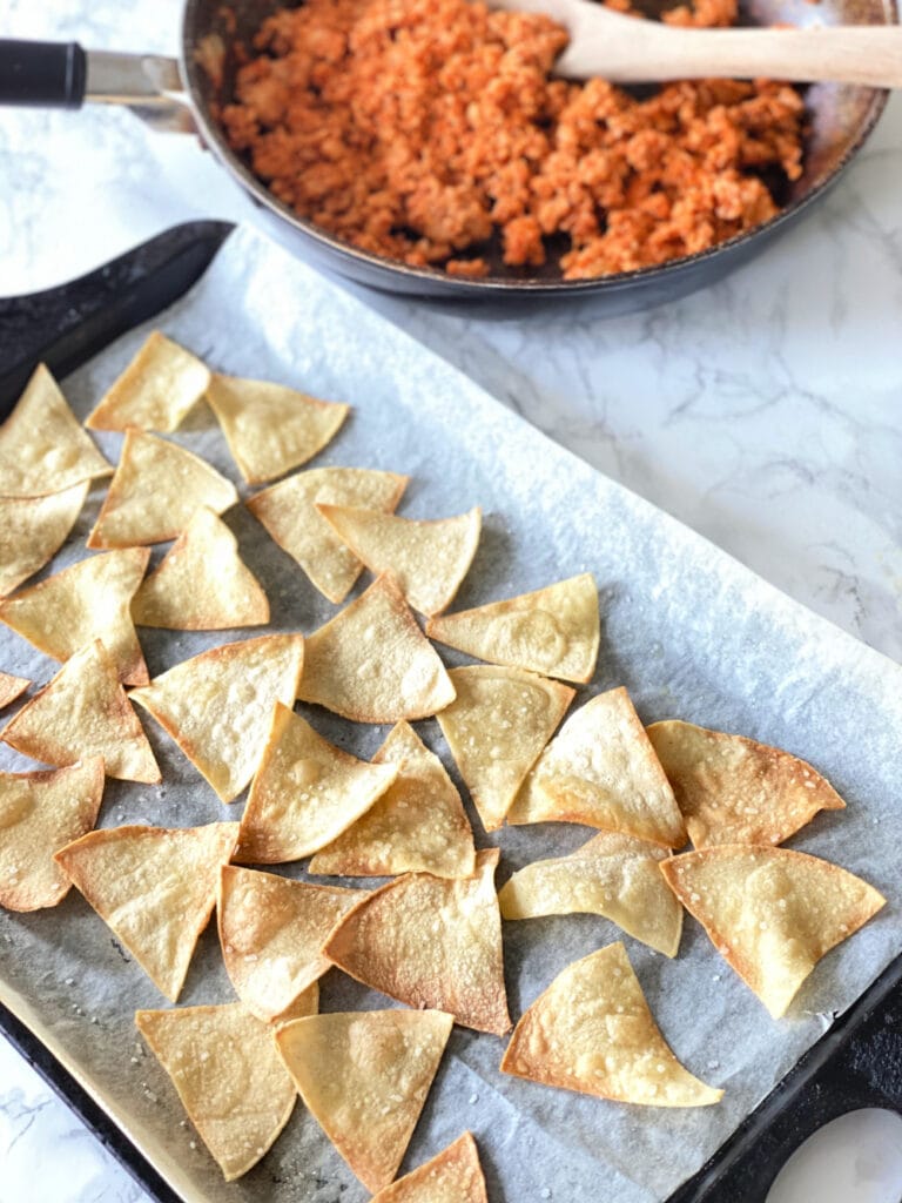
> Where along the depth axis is the triangular chip at (771, 912), counting from the camera? Use a full sentence.
The triangular chip at (771, 912) appears at a camera distance of 26 inches.
> Give me the range from the camera to point (300, 401). Use a full sentence.
The range from the camera to point (300, 401) is 31 inches.
> Let me know the depth of point (731, 55). Use a full sentence.
Point (731, 55) appears at a camera distance of 31 inches.
> what's the real distance the triangular chip at (771, 912) to point (300, 401)
Use a full sentence.
The vector from the triangular chip at (771, 912) to point (300, 401) has a length of 11 inches.
> Taking 20 inches as the threshold, is point (423, 114) beyond it from the camera?
yes
> the depth at point (473, 65)? Use a full sentence.
Point (473, 65) is at a depth of 32 inches.
